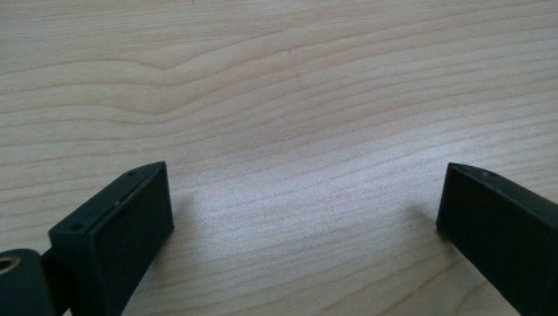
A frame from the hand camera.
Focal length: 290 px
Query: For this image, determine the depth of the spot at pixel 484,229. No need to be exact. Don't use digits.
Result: Seven centimetres.
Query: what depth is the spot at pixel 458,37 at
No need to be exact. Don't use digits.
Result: Fourteen centimetres.
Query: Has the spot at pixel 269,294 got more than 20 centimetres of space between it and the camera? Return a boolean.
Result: False
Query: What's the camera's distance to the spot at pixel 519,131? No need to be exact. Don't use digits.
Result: Eleven centimetres.
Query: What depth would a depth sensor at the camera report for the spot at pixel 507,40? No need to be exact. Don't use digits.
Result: Fourteen centimetres.
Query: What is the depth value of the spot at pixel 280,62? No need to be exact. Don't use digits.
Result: Thirteen centimetres.
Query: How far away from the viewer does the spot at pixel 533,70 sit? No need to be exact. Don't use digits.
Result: Thirteen centimetres.
